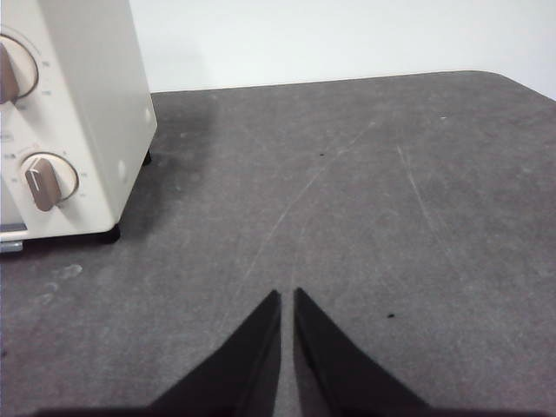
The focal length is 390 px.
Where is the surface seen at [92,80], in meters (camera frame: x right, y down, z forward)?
(-0.137, -0.090, 0.280)

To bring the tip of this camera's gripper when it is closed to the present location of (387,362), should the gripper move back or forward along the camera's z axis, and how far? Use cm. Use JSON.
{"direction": "forward", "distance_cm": 11.0}

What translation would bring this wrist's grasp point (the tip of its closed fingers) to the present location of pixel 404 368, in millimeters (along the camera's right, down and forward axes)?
(69, 65, 107)

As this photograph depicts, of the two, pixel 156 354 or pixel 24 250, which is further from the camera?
pixel 24 250

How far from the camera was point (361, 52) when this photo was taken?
683 mm

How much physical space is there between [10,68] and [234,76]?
0.484 meters

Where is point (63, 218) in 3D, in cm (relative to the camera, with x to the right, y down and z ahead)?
(-16.3, 0.8, 29.1)

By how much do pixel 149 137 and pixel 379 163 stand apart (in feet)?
0.832

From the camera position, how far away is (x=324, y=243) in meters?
0.327

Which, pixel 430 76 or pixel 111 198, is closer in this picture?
pixel 111 198

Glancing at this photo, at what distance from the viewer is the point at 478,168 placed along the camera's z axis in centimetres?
42.4

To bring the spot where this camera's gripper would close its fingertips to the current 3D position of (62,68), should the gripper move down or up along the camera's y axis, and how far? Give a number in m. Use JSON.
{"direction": "up", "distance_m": 0.114}

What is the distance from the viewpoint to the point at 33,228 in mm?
296

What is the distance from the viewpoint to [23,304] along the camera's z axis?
0.279 m

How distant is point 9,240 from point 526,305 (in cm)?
37.7

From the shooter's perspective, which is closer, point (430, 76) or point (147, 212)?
point (147, 212)

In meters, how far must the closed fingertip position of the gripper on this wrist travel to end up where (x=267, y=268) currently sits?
0.182

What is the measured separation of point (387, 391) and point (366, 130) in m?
0.480

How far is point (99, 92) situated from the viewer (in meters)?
0.291

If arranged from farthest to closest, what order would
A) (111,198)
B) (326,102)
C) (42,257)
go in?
(326,102)
(42,257)
(111,198)

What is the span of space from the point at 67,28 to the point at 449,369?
1.020 ft

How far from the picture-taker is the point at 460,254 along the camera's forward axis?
0.311 meters

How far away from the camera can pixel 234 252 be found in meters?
0.321

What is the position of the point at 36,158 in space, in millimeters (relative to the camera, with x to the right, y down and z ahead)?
(-166, -32, 263)

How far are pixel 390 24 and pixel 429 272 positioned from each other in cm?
51.6

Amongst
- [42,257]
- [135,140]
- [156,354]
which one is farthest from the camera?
[135,140]

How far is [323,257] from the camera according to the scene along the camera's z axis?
1.027 ft
